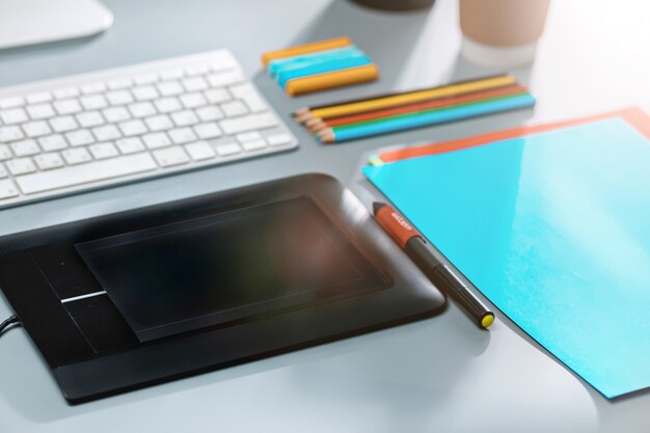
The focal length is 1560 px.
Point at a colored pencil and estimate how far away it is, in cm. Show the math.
Position in the image: (403, 98)
Edges: (295, 118), (513, 79)
Apparent size = sqrt((513 - 295)^2 + (118 - 79)^2) = 221 px
Physical size: about 16.2 cm
Distance from the camera = focal length * physical size / apparent size = 1560 * 16.2 / 221 = 114.4 cm
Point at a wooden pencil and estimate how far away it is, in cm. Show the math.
Position in the image: (413, 107)
Edges: (305, 126), (525, 88)
Apparent size = sqrt((525 - 305)^2 + (126 - 88)^2) = 223 px
Physical size: about 16.3 cm
Distance from the camera = focal length * physical size / apparent size = 1560 * 16.3 / 223 = 114.0 cm
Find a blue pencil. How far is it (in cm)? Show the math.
Position in the image: (425, 118)
Edges: (319, 137), (533, 100)
Apparent size = sqrt((533 - 319)^2 + (137 - 100)^2) = 217 px
Physical size: about 15.6 cm
Distance from the camera = focal length * physical size / apparent size = 1560 * 15.6 / 217 = 112.1 cm
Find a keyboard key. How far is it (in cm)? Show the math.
Position in the image: (86, 173)
Edges: (18, 185), (154, 161)
Apparent size = sqrt((154 - 18)^2 + (185 - 161)^2) = 138 px
Physical size: about 9.3 cm
Distance from the camera = focal length * physical size / apparent size = 1560 * 9.3 / 138 = 105.1 cm
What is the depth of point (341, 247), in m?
0.998
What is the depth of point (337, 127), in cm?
110.8
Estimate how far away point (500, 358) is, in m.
0.936
